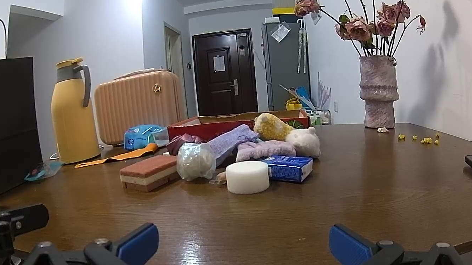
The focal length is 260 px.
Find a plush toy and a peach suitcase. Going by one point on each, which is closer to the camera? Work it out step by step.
Plush toy: pixel (270, 128), depth: about 48.8 cm
Peach suitcase: pixel (149, 96), depth: about 80.3 cm
Depths: 48.8 < 80.3
Closer to the camera: plush toy
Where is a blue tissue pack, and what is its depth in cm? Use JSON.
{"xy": [282, 168], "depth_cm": 37.8}
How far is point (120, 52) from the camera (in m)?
2.761
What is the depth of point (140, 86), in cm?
79.5
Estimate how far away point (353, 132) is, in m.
0.730
